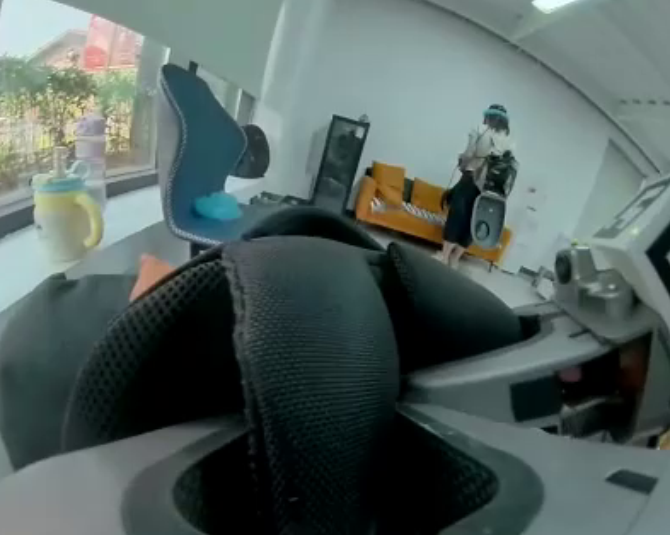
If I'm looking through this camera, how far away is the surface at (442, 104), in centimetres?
301.6 cm
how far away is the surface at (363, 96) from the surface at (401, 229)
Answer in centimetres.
180.6 cm
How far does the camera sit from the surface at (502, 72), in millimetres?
2775 mm
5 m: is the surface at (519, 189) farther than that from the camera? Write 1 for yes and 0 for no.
0
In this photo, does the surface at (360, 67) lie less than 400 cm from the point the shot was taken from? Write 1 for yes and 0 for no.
1
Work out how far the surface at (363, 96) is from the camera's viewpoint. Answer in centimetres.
301.3 cm
